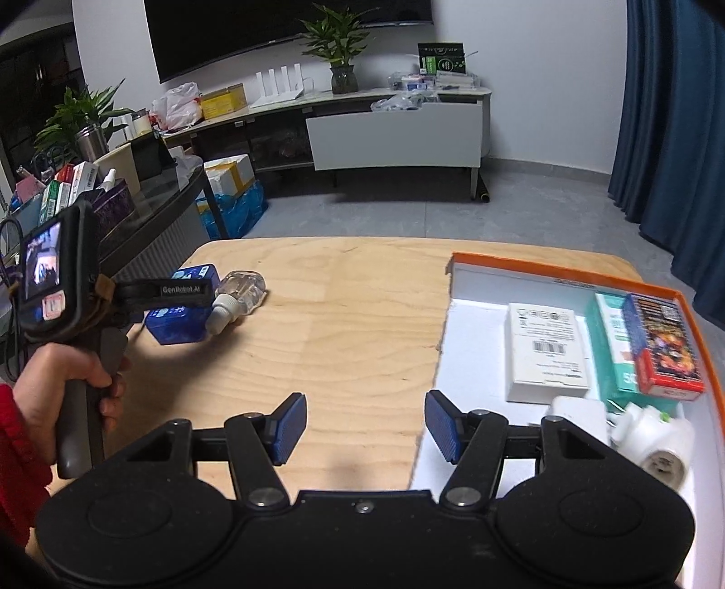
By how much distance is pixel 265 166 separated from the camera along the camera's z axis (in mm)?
1292

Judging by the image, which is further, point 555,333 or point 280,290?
point 280,290

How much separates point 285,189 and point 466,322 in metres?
1.454

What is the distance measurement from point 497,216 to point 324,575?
129.2 cm

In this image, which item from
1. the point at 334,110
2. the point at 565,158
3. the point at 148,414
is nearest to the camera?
the point at 148,414

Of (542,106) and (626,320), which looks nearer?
(626,320)

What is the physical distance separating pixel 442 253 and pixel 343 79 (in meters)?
1.141

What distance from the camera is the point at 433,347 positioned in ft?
0.863

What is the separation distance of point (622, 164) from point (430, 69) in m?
0.952

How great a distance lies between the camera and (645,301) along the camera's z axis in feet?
0.653

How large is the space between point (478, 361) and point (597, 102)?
1.625 meters

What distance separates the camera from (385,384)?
243mm

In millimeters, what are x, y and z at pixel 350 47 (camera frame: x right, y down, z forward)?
(-56, -1044, 996)

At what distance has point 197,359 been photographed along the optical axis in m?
0.281

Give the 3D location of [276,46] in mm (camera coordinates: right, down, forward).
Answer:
(-407, -1241, 1132)

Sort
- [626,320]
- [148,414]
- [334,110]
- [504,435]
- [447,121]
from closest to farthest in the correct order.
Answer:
[504,435]
[626,320]
[148,414]
[447,121]
[334,110]

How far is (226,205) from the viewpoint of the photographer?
1.115m

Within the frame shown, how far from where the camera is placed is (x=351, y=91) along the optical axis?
43.99 inches

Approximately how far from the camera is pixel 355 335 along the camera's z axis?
0.925 ft

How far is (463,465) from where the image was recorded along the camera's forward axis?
0.225ft

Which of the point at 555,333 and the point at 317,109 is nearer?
the point at 555,333

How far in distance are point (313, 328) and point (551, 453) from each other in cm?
24.4

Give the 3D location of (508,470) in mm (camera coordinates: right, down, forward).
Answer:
(88, 93, 179)
